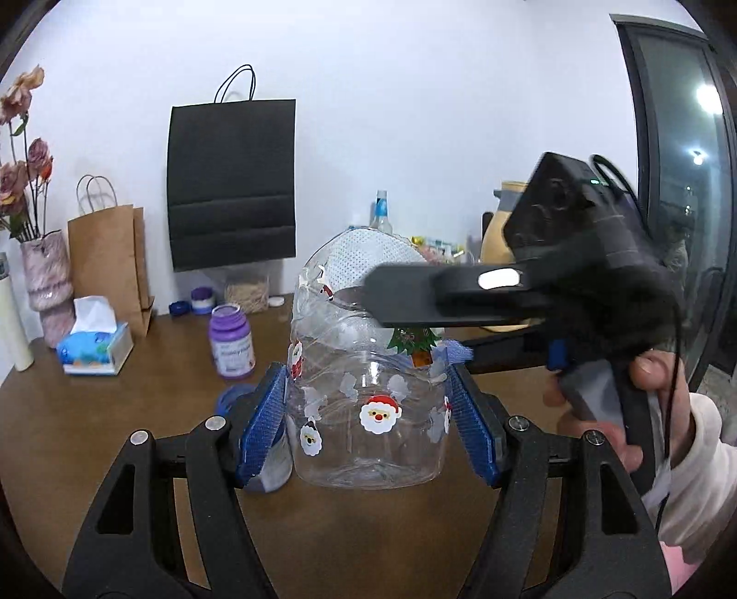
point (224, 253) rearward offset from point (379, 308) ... 40.8 centimetres
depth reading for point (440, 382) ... 11.3 centimetres
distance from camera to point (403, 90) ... 70.8 centimetres
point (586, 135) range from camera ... 127.4 centimetres
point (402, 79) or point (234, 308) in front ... point (234, 308)
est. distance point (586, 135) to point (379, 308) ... 221.1 centimetres
